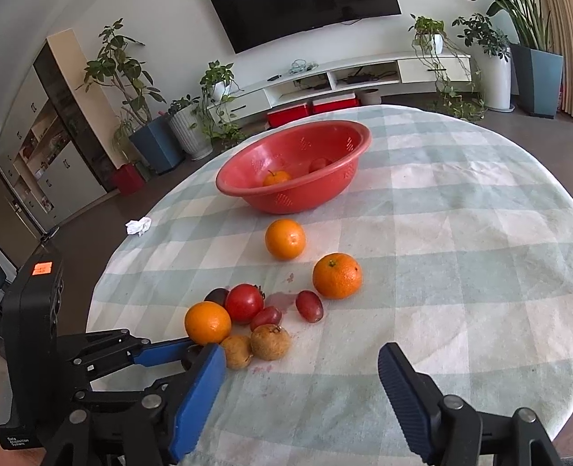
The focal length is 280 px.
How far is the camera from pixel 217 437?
0.485 feet

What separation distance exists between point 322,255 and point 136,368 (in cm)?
21.8

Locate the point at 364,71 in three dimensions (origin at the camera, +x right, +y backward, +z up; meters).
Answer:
(0.585, -1.864, 1.300)

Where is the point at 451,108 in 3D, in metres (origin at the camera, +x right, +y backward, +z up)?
(1.059, -1.466, 0.871)

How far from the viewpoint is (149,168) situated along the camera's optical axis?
274.2 cm

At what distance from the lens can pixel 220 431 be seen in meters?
0.151

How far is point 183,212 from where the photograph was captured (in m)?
0.435

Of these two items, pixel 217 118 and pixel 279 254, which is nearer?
pixel 279 254

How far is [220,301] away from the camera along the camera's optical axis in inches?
8.99

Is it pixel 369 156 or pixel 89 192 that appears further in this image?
pixel 89 192

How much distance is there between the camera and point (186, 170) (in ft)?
7.686

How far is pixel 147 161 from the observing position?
2703 millimetres

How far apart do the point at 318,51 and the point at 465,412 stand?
7.929 ft

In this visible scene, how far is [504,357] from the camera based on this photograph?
4.86 inches

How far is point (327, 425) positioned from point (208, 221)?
31.2 cm

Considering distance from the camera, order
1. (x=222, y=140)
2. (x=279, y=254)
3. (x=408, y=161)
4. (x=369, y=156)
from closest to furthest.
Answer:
(x=279, y=254)
(x=408, y=161)
(x=369, y=156)
(x=222, y=140)

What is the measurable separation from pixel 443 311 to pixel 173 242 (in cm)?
34.8
